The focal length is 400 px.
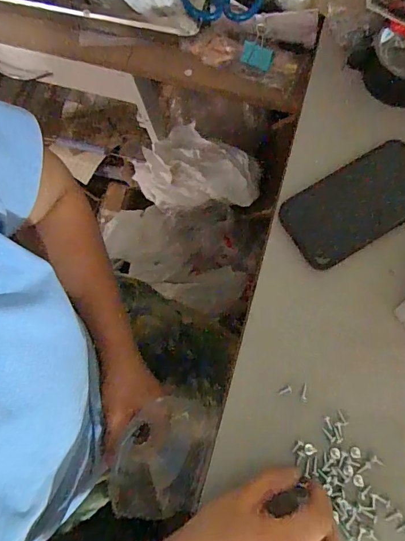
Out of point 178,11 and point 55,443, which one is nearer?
point 55,443

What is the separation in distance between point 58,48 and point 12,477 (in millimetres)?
558

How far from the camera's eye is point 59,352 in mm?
319

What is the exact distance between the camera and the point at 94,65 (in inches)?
23.14

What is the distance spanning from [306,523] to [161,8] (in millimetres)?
583

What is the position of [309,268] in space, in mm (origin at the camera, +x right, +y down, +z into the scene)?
(108, -3, 394)

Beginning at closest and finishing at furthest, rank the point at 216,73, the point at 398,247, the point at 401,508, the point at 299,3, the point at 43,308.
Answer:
the point at 43,308 → the point at 401,508 → the point at 398,247 → the point at 299,3 → the point at 216,73

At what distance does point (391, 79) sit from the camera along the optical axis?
0.419m

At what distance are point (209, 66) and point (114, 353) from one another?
0.397 metres

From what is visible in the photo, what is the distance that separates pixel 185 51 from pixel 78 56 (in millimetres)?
167

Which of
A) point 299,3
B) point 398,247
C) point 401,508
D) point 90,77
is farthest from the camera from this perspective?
point 90,77

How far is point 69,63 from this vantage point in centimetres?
60.6

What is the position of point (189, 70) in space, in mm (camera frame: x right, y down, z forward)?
(-18, -282, 543)

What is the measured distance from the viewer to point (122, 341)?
0.449 m

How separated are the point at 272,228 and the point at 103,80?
1.361 ft

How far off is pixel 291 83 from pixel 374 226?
255 millimetres

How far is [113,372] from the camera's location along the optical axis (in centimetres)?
43.8

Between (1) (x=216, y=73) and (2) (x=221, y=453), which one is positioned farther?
(1) (x=216, y=73)

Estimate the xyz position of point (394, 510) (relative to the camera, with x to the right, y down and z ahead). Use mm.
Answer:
(163, 201, 341)

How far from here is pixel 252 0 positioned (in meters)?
0.496

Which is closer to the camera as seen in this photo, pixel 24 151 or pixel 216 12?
pixel 24 151

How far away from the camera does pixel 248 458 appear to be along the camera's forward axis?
36.1 centimetres

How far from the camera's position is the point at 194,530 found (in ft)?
1.041
